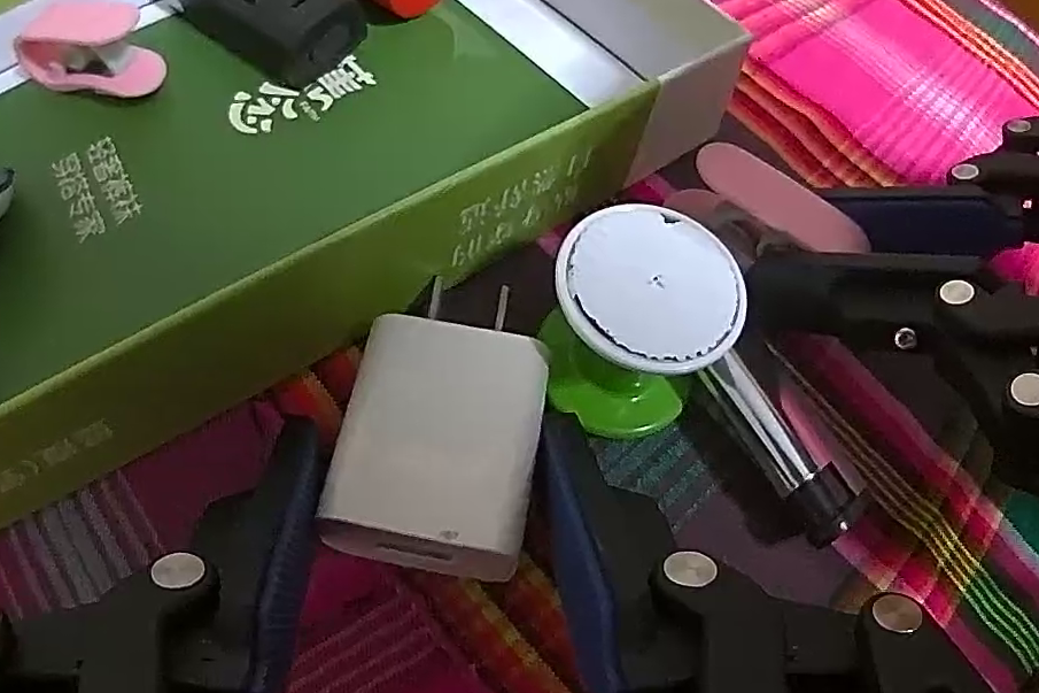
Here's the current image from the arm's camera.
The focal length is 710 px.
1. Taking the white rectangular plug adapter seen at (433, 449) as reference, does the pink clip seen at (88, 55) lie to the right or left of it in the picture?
left
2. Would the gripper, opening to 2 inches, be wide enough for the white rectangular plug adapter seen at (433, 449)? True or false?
true
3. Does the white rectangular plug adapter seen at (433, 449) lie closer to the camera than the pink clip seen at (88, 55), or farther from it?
closer
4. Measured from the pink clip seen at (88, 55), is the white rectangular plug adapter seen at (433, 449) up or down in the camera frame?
down
